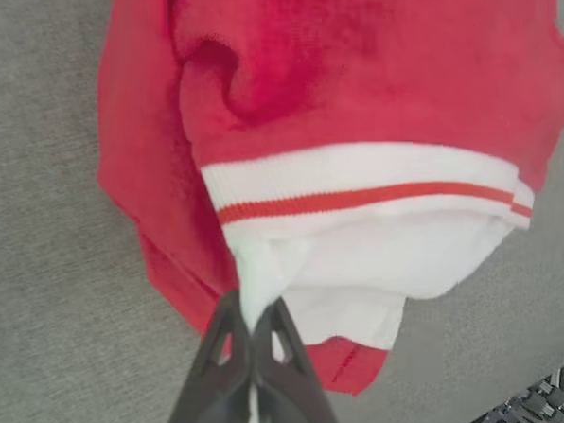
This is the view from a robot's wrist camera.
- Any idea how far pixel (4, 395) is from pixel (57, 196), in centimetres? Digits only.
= 7.8
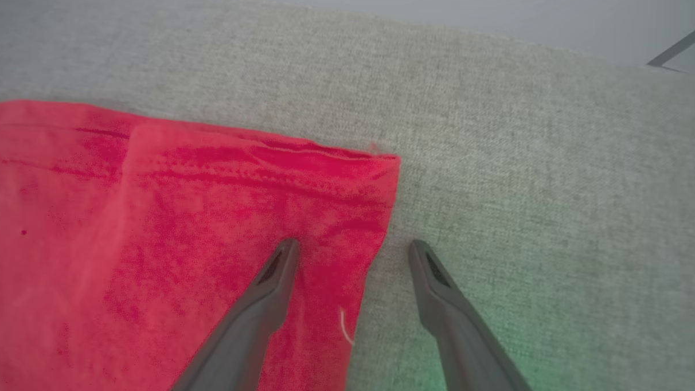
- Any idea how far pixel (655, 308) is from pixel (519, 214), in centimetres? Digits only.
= 6.4
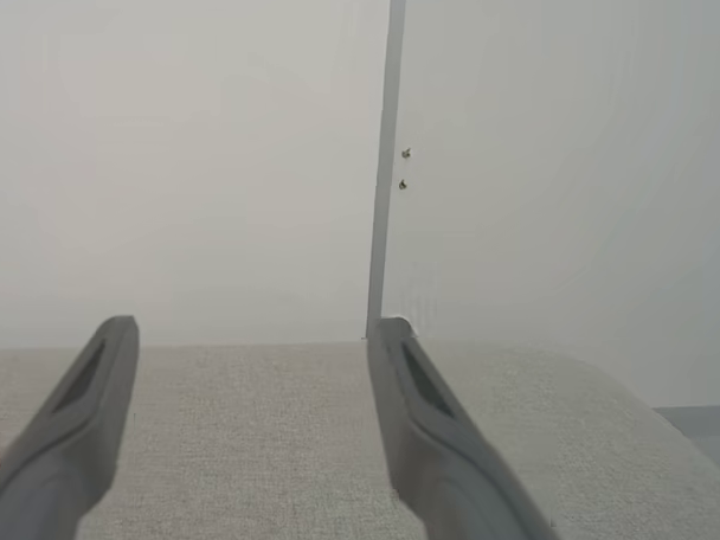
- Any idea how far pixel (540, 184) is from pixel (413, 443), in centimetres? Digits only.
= 71.0
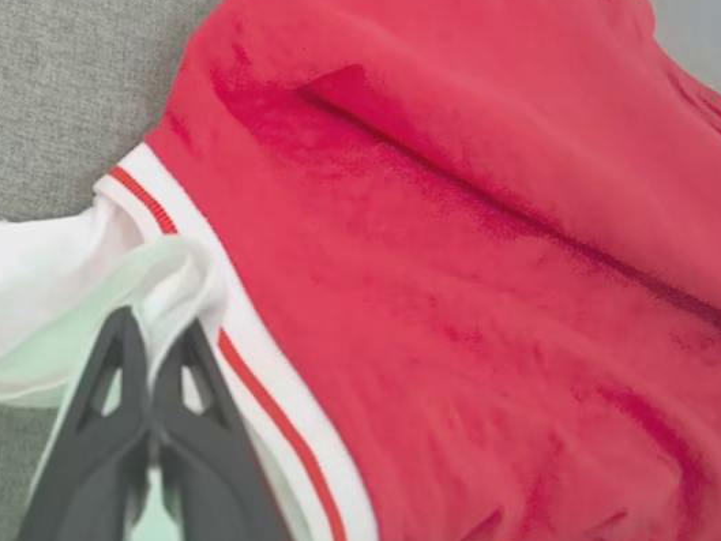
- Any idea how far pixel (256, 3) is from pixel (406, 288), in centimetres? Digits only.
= 8.7
